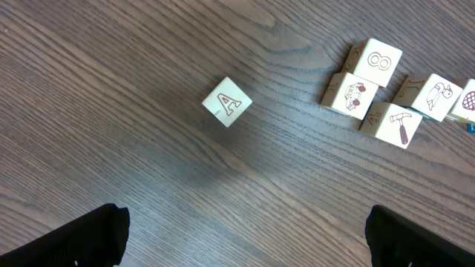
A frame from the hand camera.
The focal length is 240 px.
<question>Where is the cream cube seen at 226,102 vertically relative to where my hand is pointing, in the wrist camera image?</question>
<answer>Go 0.4 inches up.</answer>
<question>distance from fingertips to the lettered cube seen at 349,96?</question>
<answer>About 5.8 inches straight-line.</answer>
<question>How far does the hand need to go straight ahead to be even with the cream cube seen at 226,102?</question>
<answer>4.5 inches.</answer>
